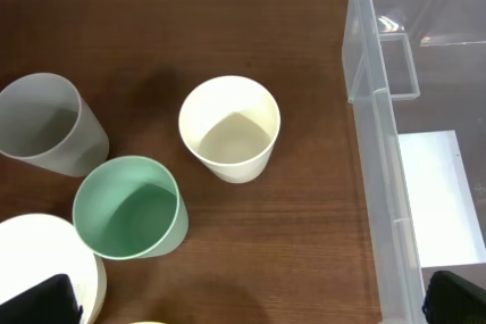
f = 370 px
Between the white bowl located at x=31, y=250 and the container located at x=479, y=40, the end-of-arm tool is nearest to the white bowl.
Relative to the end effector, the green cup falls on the left.
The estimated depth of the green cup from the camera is 33.6 cm.
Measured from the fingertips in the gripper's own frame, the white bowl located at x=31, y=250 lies 19.9 cm left, 14.1 cm down and 18.7 cm forward.
